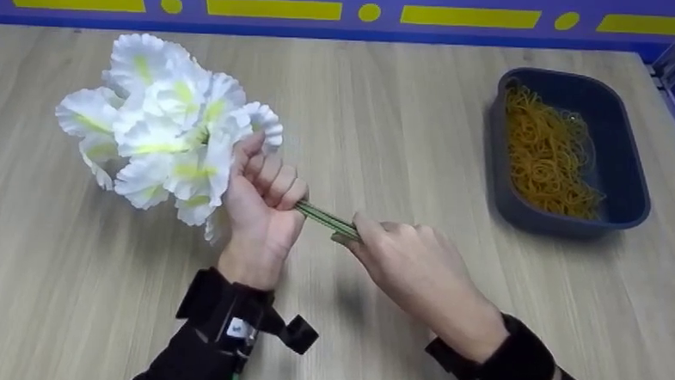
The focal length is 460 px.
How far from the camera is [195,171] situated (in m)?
0.422

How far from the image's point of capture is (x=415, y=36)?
30.50 inches

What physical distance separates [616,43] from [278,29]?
55.7cm

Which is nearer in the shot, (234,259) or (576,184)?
(234,259)

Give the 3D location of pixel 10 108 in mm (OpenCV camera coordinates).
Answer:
(-489, -122, 618)

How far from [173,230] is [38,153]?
236 mm

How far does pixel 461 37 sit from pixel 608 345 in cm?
49.2

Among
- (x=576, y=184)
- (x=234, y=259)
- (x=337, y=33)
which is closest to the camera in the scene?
(x=234, y=259)

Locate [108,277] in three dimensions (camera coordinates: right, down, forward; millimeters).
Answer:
(-274, 107, 519)

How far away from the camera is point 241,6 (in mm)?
713

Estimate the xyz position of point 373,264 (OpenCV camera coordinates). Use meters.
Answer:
(0.032, 0.070, 0.440)

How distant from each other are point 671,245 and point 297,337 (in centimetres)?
51.5

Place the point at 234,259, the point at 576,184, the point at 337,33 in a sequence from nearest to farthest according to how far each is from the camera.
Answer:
1. the point at 234,259
2. the point at 576,184
3. the point at 337,33

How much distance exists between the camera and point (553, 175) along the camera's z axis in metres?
0.645

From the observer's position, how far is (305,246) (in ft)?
1.896

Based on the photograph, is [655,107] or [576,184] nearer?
[576,184]

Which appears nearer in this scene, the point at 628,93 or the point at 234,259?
the point at 234,259

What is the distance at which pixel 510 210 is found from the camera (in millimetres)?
631

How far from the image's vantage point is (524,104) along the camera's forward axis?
703mm

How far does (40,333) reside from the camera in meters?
0.477

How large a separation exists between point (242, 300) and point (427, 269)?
0.543 ft

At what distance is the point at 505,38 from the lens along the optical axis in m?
0.796

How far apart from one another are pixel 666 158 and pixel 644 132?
4.8 centimetres
